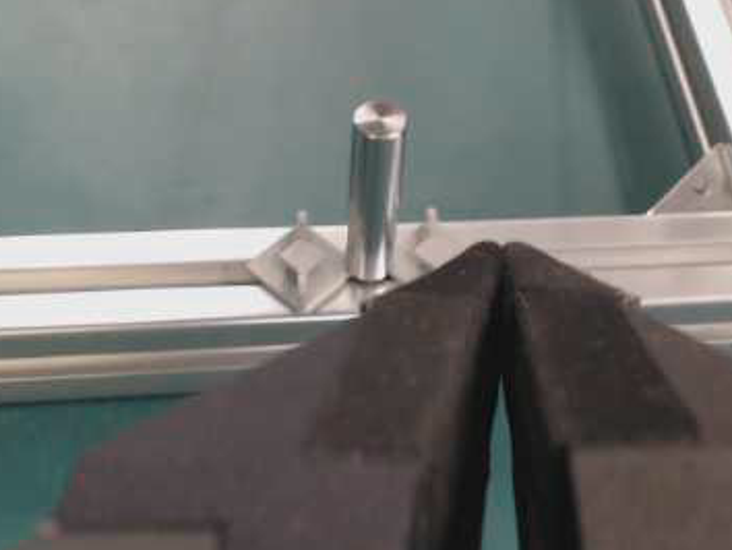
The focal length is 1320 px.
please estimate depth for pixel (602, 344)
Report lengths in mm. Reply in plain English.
Seen from the camera, pixel (602, 344) lies at a depth of 107mm.
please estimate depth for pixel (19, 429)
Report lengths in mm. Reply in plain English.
Seen from the camera, pixel (19, 429) lies at a depth of 328mm.
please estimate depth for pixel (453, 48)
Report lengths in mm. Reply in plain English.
Seen from the camera, pixel (453, 48) lies at a depth of 428mm.
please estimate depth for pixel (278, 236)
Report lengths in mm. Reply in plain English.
Seen from the camera, pixel (278, 236) lies at a depth of 336mm.
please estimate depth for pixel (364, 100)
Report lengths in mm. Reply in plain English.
Seen from the camera, pixel (364, 100) lies at a depth of 409mm.
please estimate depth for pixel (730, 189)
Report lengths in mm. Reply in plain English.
Seen from the camera, pixel (730, 189) lies at a depth of 365mm.
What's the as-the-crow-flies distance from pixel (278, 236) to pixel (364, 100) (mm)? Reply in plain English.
distance from pixel (278, 236) to pixel (364, 100) is roughly 89mm
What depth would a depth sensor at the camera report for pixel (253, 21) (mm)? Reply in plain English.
The depth of pixel (253, 21) is 430mm.
